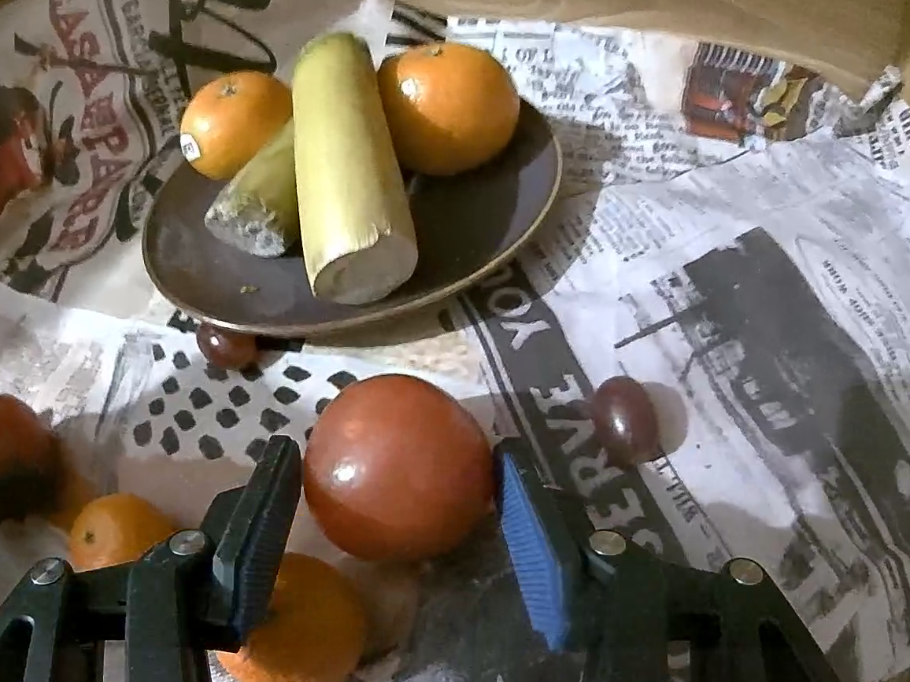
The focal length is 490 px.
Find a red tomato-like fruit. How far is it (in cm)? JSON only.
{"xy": [399, 466], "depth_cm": 9.9}
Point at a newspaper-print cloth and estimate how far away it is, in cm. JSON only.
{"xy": [767, 245], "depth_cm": 16.0}
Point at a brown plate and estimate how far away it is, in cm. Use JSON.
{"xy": [474, 221], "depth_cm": 18.6}
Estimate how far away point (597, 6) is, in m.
0.245
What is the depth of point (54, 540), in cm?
13.7
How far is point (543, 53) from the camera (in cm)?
27.5
